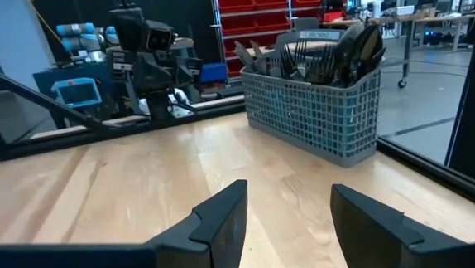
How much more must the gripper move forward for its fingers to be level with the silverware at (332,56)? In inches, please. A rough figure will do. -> 13
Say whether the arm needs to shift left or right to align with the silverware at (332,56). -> right
